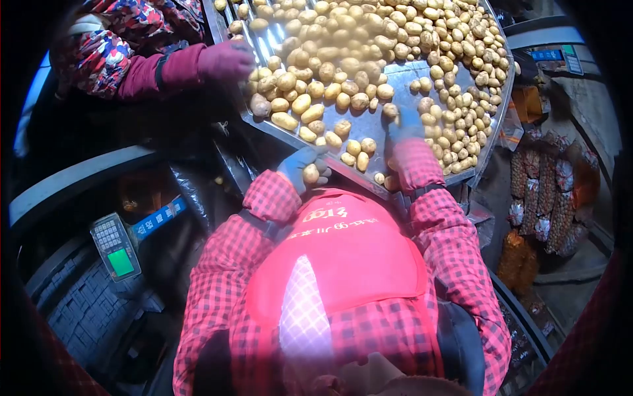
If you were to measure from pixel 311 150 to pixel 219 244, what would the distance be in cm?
26.5

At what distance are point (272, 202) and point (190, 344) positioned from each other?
28.3cm

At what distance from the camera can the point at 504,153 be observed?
40.19 inches

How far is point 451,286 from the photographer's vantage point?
0.704 ft

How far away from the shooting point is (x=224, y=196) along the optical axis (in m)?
0.860

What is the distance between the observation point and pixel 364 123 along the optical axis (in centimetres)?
52.0

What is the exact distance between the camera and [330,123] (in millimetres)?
512

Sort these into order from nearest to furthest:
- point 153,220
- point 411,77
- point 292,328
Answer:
1. point 292,328
2. point 411,77
3. point 153,220

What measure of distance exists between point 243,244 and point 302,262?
0.190 m

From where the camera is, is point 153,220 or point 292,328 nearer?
point 292,328

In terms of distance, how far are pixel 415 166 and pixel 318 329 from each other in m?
0.387

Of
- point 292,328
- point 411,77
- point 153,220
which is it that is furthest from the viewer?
point 153,220

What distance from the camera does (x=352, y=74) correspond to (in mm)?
447

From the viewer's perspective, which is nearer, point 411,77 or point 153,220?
point 411,77

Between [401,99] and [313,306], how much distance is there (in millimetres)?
549

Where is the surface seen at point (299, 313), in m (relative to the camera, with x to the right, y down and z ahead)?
(-0.016, 0.090, 0.147)

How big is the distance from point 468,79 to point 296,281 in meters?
0.722

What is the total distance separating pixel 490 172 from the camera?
3.789ft

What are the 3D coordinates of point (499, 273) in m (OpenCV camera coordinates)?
(1.609, 0.642, 1.197)

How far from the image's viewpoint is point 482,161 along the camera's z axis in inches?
19.85

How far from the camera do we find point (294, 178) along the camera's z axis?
40.7cm

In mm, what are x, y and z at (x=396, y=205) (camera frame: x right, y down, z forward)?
(192, 9, 482)
